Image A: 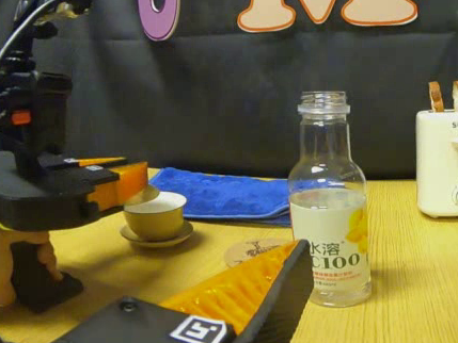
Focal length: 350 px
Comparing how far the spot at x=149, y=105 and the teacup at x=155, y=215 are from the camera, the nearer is the teacup at x=155, y=215.
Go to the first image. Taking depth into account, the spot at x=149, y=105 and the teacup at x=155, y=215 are 55.9 centimetres apart.
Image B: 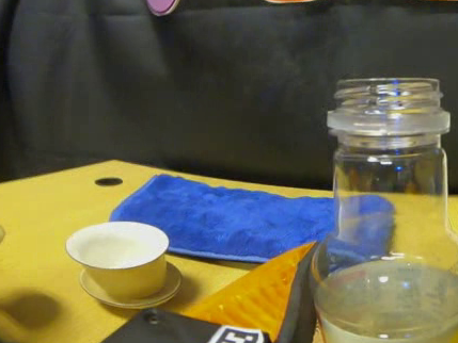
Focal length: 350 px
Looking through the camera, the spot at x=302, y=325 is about 10.5 centimetres away.
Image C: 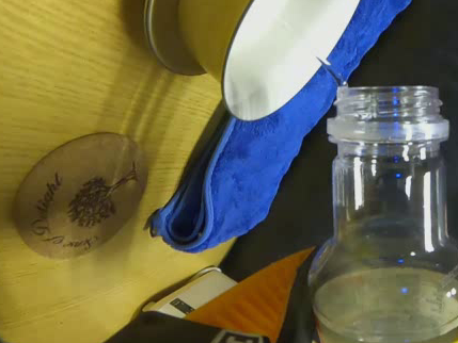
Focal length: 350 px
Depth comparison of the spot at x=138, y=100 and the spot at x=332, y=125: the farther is the spot at x=138, y=100.
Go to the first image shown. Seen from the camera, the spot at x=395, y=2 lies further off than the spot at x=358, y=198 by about 29.1 centimetres.
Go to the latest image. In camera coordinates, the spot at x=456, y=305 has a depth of 9.3 centimetres.
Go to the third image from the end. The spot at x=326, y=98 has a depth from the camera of 25.8 centimetres.
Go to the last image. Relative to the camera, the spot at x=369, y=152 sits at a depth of 9.8 centimetres.
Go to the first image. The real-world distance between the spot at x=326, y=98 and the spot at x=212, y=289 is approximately 19.7 centimetres.
